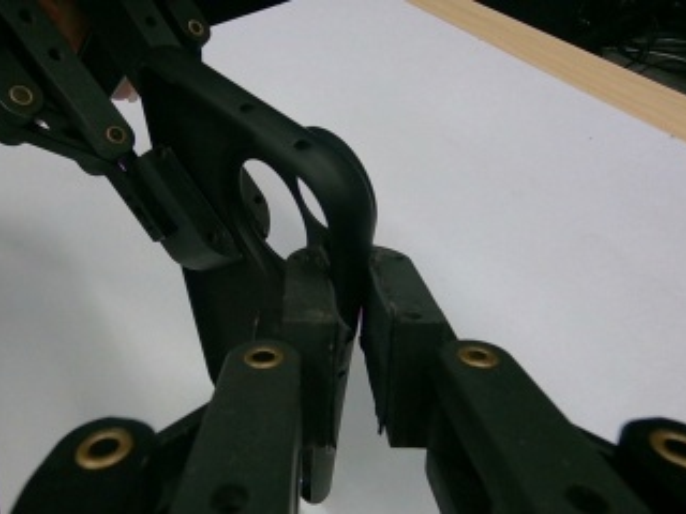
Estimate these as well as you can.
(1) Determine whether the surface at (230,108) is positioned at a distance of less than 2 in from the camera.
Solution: no
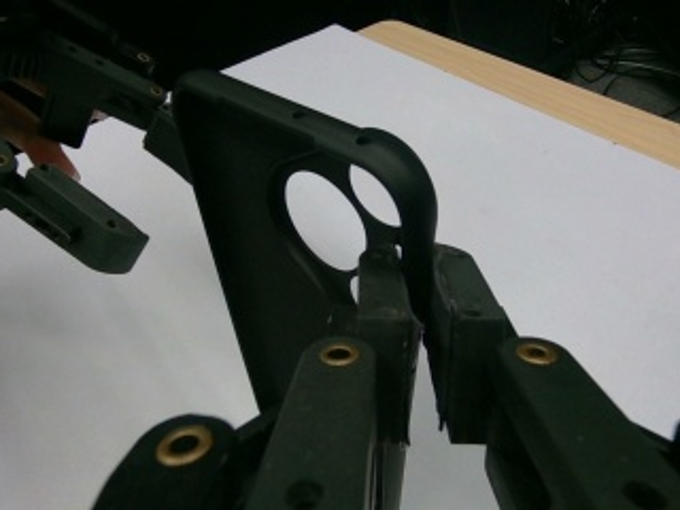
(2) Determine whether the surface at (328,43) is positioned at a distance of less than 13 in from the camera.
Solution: no
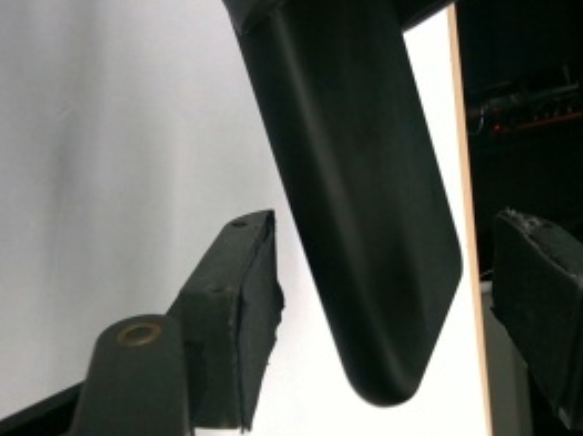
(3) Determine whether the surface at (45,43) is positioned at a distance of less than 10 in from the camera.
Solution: yes
